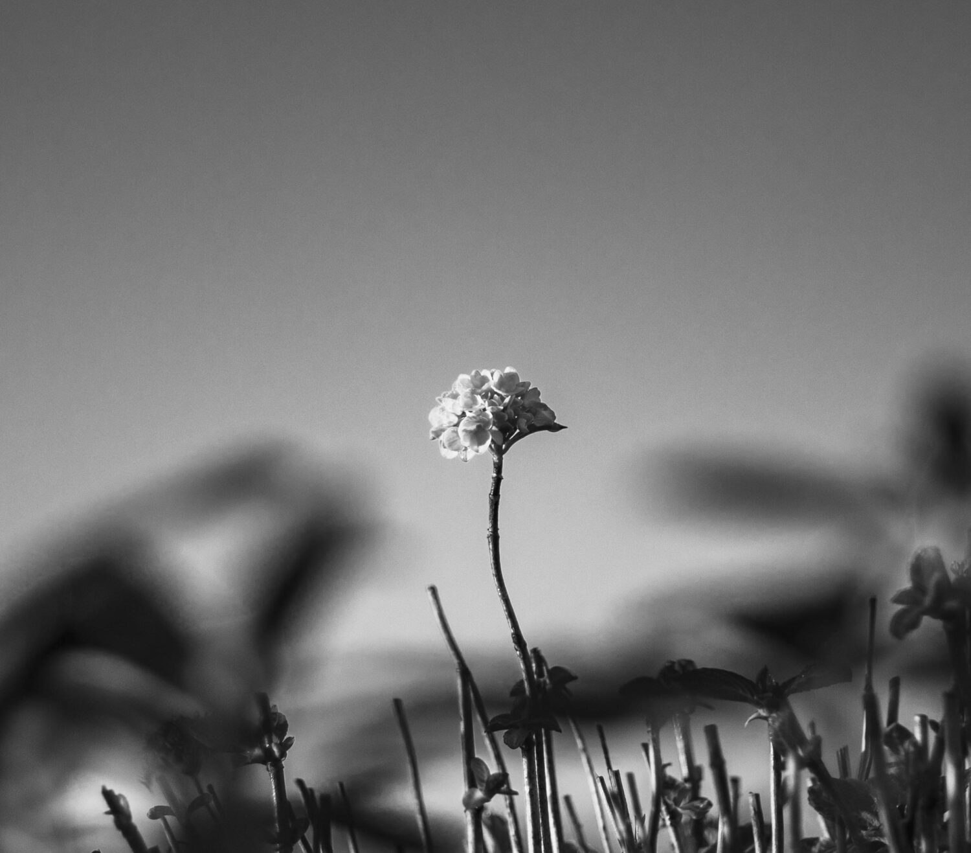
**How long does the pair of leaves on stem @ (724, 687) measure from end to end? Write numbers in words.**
Eleven centimetres.

